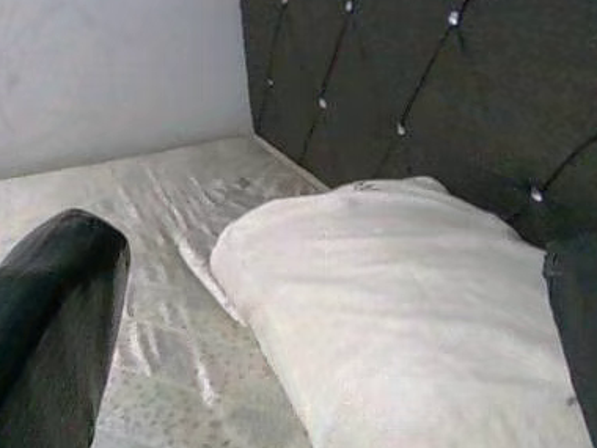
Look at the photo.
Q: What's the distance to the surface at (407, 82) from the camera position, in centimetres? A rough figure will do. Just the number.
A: 93
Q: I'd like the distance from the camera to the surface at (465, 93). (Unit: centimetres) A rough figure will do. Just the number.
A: 82
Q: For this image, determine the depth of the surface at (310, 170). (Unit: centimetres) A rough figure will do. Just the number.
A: 132
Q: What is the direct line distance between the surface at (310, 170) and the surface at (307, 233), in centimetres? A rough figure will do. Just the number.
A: 58
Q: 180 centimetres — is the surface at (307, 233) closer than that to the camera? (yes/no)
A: yes
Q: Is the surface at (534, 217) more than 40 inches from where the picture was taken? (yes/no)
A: no
